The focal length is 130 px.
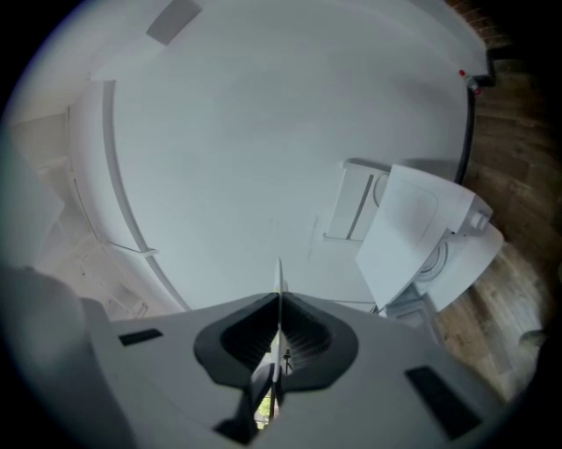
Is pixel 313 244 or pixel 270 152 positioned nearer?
pixel 270 152

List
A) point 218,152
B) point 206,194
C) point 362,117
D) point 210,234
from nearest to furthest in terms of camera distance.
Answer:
point 362,117
point 218,152
point 206,194
point 210,234

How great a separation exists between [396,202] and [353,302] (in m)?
0.96

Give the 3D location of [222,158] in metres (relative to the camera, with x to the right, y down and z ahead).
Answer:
(-0.231, -0.264, 0.462)

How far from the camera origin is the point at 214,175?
500 millimetres

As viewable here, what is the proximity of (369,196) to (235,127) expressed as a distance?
57.1cm

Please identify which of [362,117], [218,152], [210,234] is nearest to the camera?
[362,117]

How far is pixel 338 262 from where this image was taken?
69.8 centimetres

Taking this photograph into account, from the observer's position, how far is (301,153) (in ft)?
1.43

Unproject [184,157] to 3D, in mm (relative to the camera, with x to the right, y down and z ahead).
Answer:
(-416, -294, 459)

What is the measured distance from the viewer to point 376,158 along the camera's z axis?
0.41 meters

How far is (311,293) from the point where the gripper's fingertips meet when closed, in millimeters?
910

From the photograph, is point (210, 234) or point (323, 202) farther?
point (210, 234)

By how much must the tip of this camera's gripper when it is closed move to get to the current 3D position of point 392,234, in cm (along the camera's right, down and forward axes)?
(37.3, -2.4, 25.6)

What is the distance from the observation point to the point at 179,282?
0.99 m

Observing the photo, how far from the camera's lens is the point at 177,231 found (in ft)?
2.22

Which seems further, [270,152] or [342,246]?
[342,246]

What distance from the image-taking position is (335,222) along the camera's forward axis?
0.55 m

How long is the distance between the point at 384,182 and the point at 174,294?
188.5cm

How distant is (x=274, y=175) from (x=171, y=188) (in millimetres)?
520

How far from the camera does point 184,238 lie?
0.70m

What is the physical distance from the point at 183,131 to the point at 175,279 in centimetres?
118.9

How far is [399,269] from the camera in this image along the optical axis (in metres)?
0.32

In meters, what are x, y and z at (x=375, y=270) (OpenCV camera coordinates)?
(0.354, 0.170, 0.428)

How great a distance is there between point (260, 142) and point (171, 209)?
0.59 m

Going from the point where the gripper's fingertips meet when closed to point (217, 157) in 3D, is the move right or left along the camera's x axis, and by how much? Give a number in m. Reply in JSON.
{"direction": "left", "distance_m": 0.247}

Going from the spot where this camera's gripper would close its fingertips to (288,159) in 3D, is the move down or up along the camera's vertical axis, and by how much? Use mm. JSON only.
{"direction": "up", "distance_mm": 296}
